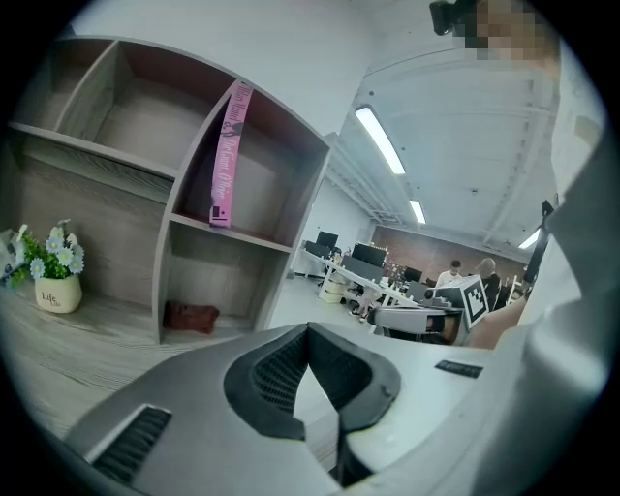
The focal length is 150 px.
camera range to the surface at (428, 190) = 260.5 cm
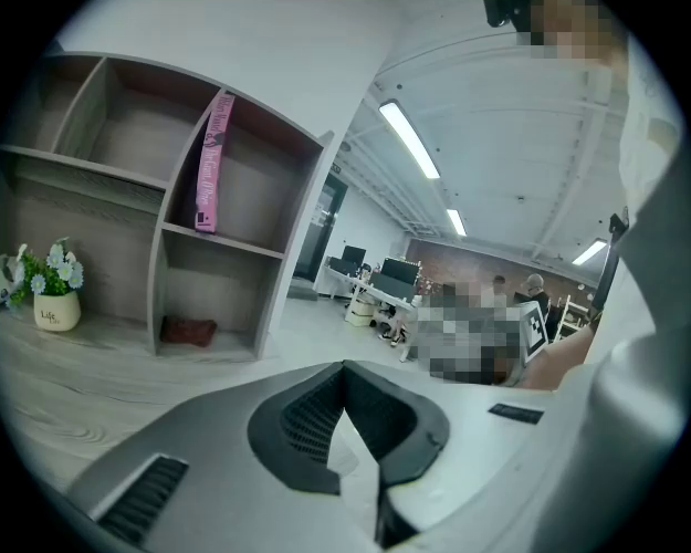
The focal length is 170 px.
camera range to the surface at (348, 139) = 210.3 cm
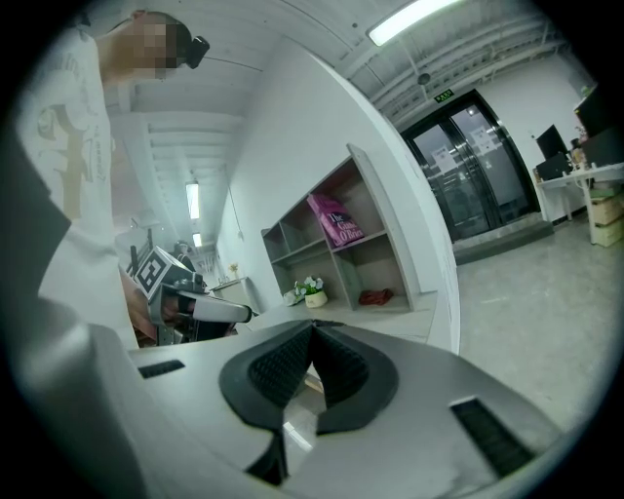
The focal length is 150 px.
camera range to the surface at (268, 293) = 172.2 cm
